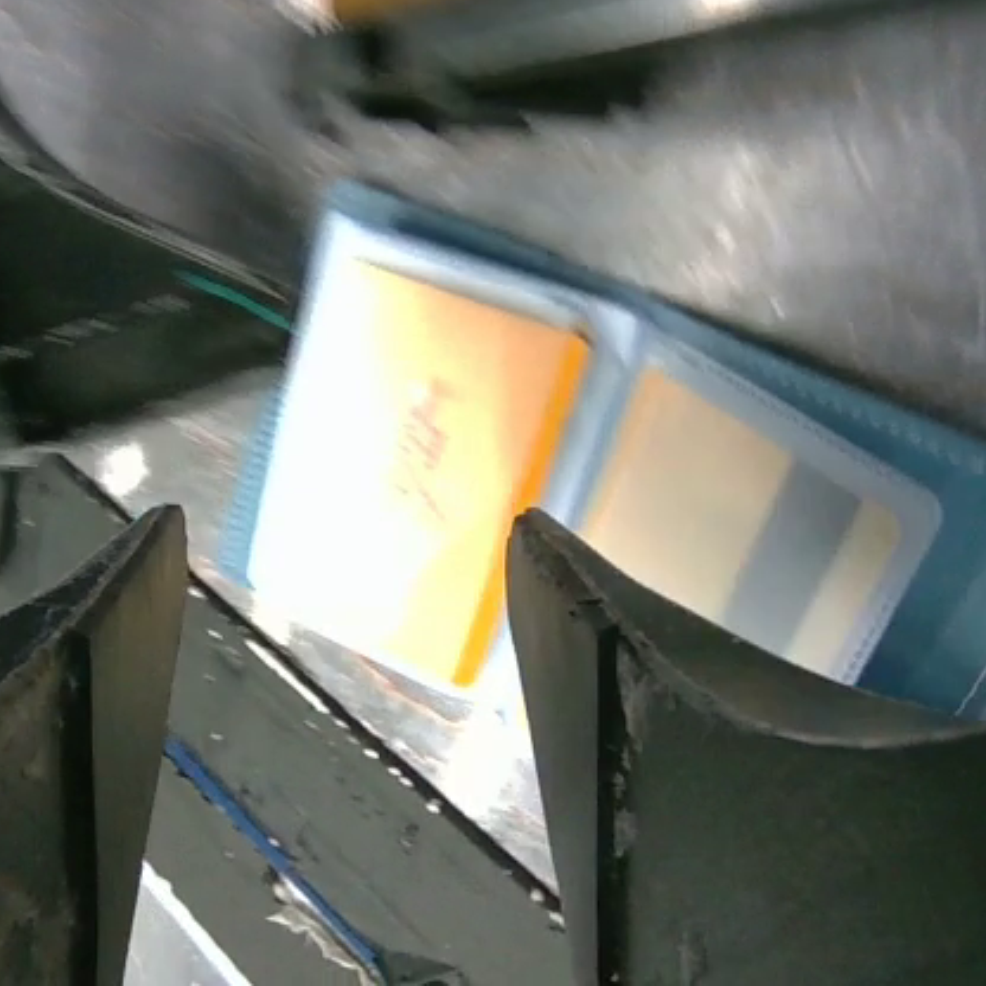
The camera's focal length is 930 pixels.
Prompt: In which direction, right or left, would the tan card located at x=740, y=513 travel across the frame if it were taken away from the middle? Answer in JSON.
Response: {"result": "right"}

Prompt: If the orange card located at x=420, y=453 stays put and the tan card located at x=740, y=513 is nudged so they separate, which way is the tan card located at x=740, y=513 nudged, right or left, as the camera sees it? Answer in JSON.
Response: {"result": "right"}

